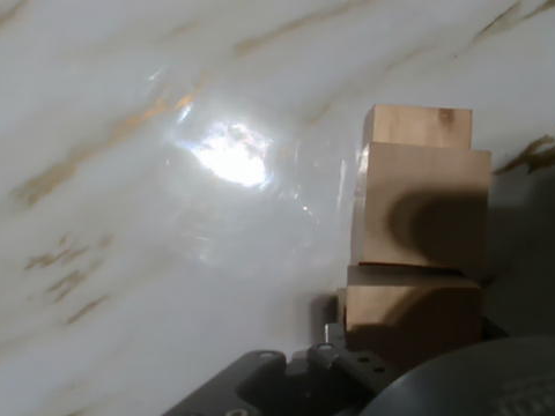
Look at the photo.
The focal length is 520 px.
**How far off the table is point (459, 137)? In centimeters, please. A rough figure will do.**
5

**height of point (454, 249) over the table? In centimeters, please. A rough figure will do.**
10

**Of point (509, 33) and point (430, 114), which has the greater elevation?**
point (430, 114)

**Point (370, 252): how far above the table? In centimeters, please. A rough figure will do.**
10

